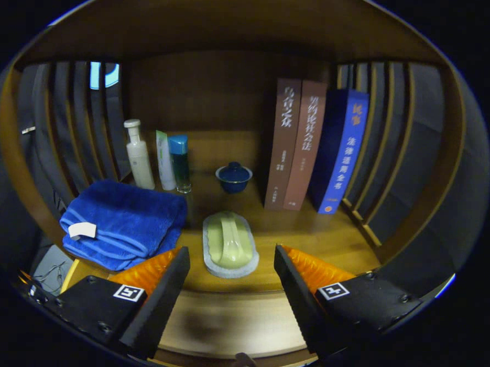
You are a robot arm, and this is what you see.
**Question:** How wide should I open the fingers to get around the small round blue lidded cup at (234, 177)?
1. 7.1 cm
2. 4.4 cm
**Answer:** 1. 7.1 cm

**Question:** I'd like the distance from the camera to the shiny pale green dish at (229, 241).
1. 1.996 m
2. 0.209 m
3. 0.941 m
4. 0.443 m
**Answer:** 2. 0.209 m

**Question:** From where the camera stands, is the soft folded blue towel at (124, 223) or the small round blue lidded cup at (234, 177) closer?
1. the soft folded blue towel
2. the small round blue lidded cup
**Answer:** 1. the soft folded blue towel

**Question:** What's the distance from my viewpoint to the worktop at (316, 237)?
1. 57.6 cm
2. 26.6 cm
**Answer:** 2. 26.6 cm

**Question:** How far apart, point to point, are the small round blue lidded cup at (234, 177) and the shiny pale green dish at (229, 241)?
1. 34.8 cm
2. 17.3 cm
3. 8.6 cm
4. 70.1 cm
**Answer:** 2. 17.3 cm

